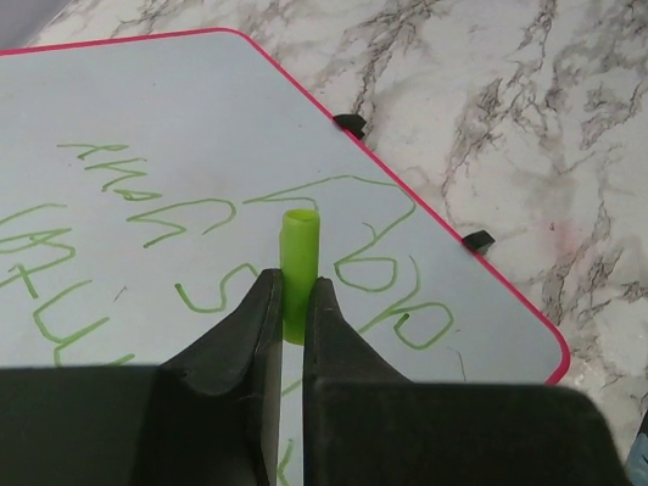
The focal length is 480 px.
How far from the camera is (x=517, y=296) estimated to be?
0.34 m

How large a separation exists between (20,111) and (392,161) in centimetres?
29.1

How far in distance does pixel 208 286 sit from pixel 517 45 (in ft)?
1.25

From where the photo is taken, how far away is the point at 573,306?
0.36 metres

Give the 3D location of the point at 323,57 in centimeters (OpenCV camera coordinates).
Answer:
(-0.1, -18.9, 48.2)

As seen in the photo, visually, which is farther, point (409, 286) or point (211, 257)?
point (409, 286)

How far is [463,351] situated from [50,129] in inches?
12.01

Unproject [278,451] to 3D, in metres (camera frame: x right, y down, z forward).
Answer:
(-0.022, 0.098, 0.225)

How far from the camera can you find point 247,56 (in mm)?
441

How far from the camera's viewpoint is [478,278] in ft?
1.11

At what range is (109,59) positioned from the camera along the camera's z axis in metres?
0.38

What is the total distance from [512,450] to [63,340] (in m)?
0.24

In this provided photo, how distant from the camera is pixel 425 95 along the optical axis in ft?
1.47

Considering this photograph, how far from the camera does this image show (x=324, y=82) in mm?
470

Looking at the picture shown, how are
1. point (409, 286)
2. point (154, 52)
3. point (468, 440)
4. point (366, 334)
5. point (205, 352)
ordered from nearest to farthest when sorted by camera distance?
point (468, 440) → point (205, 352) → point (366, 334) → point (409, 286) → point (154, 52)

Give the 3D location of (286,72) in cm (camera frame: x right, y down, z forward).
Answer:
(-3.5, -16.0, 44.2)

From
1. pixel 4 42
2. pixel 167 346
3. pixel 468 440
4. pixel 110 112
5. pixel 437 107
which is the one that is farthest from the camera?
pixel 4 42

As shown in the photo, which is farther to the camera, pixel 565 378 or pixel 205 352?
pixel 565 378

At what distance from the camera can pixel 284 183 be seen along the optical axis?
34.5cm

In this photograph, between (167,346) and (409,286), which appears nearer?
(167,346)

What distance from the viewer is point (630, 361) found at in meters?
0.34

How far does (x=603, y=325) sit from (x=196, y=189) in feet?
1.01
